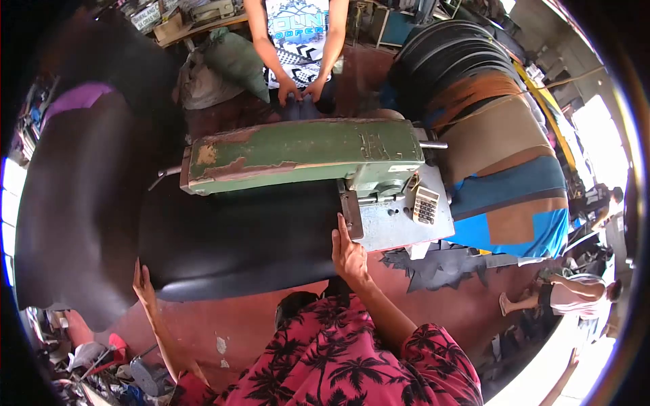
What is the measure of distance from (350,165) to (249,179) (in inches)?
8.76

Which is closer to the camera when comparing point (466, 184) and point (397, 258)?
point (466, 184)

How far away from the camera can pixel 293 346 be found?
34.0cm

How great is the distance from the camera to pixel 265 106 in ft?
5.386

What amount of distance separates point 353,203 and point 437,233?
1.338ft

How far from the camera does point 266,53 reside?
0.594 m

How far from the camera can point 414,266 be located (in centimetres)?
132.6

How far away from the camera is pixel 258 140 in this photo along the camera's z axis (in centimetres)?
42.8

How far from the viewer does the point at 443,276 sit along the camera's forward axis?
52.92 inches

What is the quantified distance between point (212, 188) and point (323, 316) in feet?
1.274

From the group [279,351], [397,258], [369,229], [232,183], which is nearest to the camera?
[279,351]

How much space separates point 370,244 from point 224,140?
555 millimetres

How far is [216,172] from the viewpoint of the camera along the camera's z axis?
1.333 feet

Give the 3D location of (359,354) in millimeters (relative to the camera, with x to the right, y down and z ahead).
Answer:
(55, 202, 249)

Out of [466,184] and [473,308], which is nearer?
[466,184]

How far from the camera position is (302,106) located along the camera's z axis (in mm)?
666

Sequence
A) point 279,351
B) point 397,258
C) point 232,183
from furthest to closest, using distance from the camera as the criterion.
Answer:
point 397,258 → point 232,183 → point 279,351

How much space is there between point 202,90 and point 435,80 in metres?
1.620

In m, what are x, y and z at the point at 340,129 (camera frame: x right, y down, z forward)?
(0.045, -0.198, 0.450)

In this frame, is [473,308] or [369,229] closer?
[369,229]

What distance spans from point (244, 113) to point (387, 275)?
1715 millimetres

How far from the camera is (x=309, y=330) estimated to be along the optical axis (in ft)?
1.319

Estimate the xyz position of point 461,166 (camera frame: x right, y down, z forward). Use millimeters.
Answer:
(633, -217, 770)
